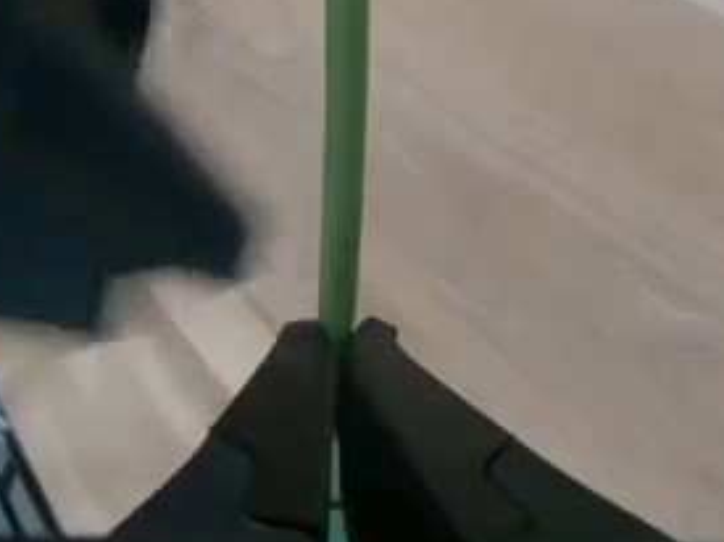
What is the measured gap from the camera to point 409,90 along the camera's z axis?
314mm

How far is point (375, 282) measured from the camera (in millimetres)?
331

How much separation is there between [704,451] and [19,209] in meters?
0.213

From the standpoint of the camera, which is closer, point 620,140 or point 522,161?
point 620,140

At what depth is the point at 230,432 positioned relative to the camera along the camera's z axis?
7.4 centimetres

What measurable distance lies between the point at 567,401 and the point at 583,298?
0.033 meters

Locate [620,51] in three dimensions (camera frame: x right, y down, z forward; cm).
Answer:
(7.6, -6.6, 25.9)

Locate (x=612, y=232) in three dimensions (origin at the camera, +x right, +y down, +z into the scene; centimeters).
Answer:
(7.3, -1.2, 26.4)

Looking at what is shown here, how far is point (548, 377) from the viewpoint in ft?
0.923

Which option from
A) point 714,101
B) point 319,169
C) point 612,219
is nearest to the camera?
point 714,101

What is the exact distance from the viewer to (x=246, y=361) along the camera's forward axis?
38.5cm

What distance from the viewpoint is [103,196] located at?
10.0 cm

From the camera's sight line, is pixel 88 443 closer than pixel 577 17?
No

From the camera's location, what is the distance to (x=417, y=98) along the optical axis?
0.313 m

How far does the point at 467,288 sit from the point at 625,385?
0.202 ft

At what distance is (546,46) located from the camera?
276mm

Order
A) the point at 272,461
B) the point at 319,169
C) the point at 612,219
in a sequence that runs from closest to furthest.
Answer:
the point at 272,461 → the point at 612,219 → the point at 319,169

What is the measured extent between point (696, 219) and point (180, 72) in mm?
262

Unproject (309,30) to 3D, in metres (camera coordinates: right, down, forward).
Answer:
(-0.022, -0.100, 0.349)

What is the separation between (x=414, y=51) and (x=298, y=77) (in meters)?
0.063

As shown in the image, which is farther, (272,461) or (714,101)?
(714,101)

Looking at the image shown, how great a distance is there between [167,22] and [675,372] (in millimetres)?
294

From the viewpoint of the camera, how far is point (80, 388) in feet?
1.624
